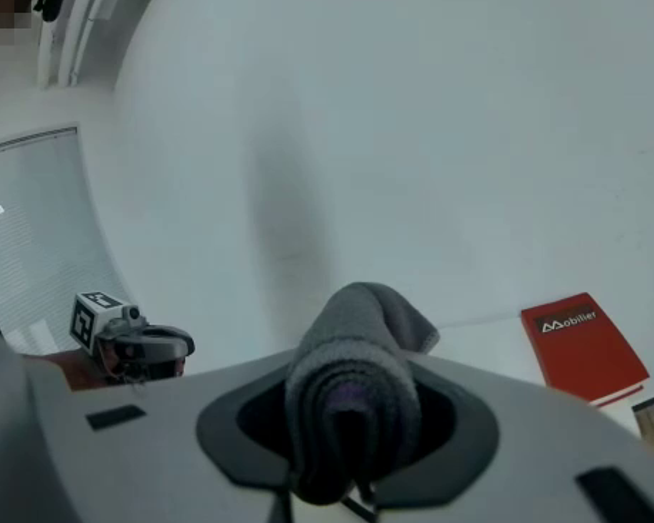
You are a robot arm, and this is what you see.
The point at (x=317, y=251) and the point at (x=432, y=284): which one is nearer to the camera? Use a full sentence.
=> Looking at the point at (x=317, y=251) and the point at (x=432, y=284), what sits nearer the lens is the point at (x=432, y=284).
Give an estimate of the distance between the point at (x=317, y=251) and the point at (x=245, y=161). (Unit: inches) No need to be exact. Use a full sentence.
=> The vector from the point at (x=317, y=251) to the point at (x=245, y=161) has a length of 14 inches.
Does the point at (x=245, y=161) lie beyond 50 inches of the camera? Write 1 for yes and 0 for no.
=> 0
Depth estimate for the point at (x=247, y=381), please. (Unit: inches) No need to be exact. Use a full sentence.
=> The camera is separated from the point at (x=247, y=381) by 3 inches.
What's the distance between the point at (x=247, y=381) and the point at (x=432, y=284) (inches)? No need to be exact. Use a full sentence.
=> The vector from the point at (x=247, y=381) to the point at (x=432, y=284) has a length of 20 inches.
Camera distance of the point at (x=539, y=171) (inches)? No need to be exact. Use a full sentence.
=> In this image, the depth of the point at (x=539, y=171) is roughly 11 inches.
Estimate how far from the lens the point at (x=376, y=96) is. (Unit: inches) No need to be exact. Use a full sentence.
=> From where the picture was taken, the point at (x=376, y=96) is about 14 inches away.
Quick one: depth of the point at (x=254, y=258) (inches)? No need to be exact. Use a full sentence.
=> Along the camera's viewing axis, the point at (x=254, y=258) is 29 inches out.
